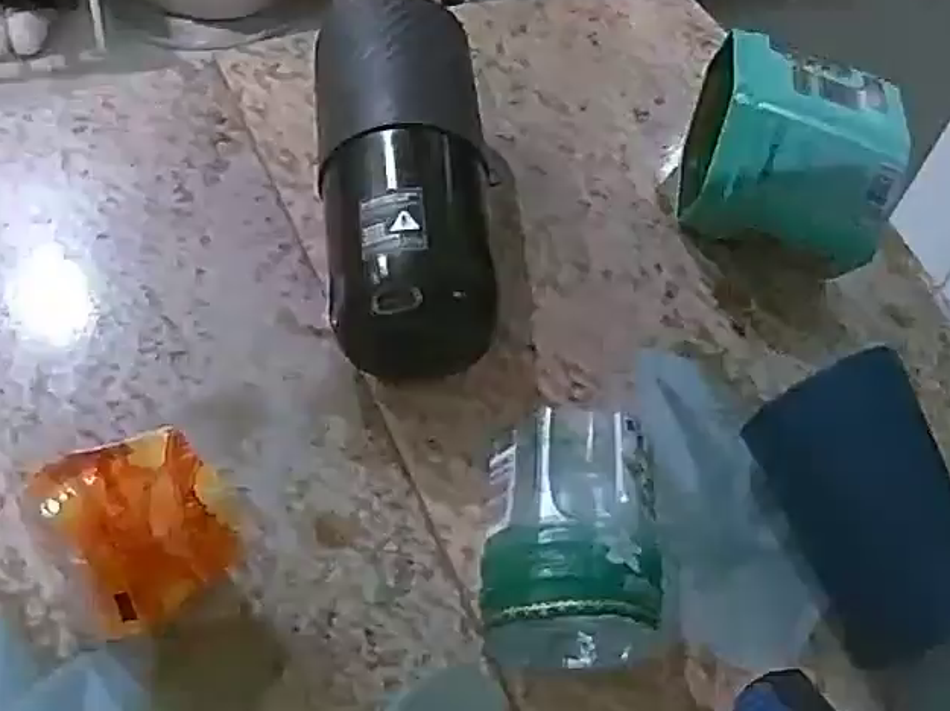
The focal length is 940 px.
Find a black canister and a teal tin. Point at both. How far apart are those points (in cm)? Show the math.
Black canister: pixel (403, 173), depth ≈ 36.8 cm
Teal tin: pixel (800, 146), depth ≈ 37.7 cm
Difference across the image ≈ 18.4 cm
Depth difference = 37.7 - 36.8 = 0.9 cm
Total distance = √(difference across the image² + depth difference²) = √(18.4² + 0.9²) = 18.4 cm
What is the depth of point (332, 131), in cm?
40.1
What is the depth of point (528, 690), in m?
0.337
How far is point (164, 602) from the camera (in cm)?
30.8
